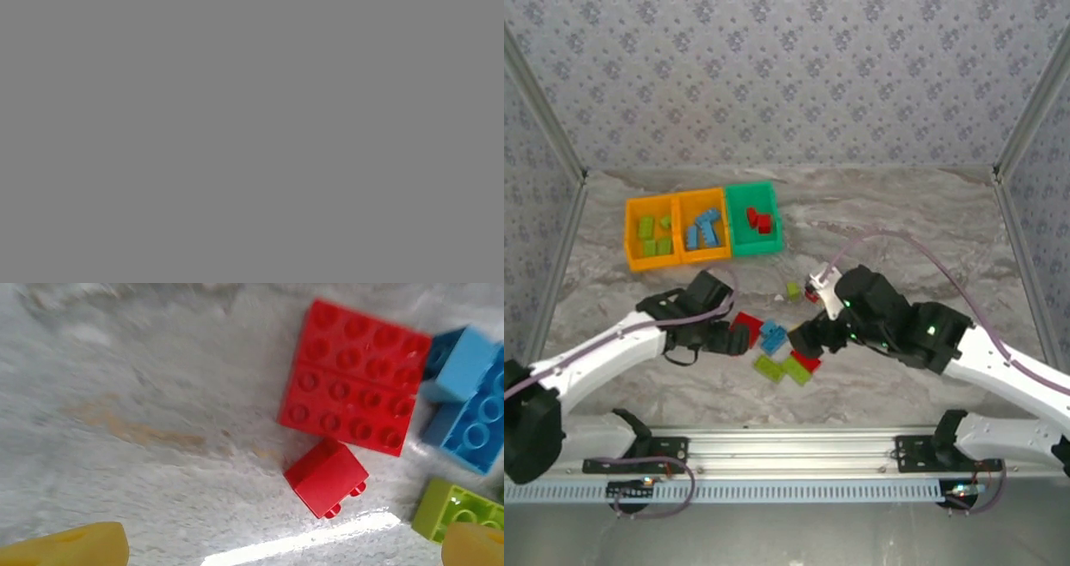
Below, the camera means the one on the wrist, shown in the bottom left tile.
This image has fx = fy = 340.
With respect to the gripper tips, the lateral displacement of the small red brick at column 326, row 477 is 2 centimeters to the right.
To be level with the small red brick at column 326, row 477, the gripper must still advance 6 centimeters.
